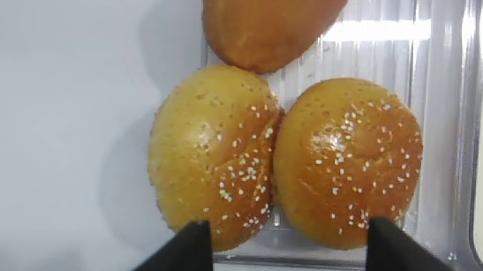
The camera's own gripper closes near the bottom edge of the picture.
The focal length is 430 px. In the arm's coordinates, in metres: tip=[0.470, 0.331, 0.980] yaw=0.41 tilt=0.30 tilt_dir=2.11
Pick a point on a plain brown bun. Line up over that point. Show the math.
Plain brown bun: at (266, 15)
Spot straight below the gripper: (291, 209)
Offset right in the picture ~ -0.012 m
Offset up in the picture ~ 0.093 m
Picture right, in the arm's axes = (cos(yaw), sin(yaw)) = (cos(0.41), sin(0.41)) = (0.917, 0.399)
Picture up, in the arm's axes = (-sin(yaw), cos(yaw)) = (-0.399, 0.917)
Move = offset right * picture right + offset up * picture up = -0.012 * (0.917, 0.399) + 0.093 * (-0.399, 0.917) = (-0.048, 0.080) m
New position = tip + move = (0.470, 0.331) + (-0.048, 0.080) = (0.422, 0.411) m
Length of the move = sqrt((-0.048)**2 + 0.080**2) = 0.093 m
Already lined up (within 0.02 m)? 0.093 >= 0.02, so no
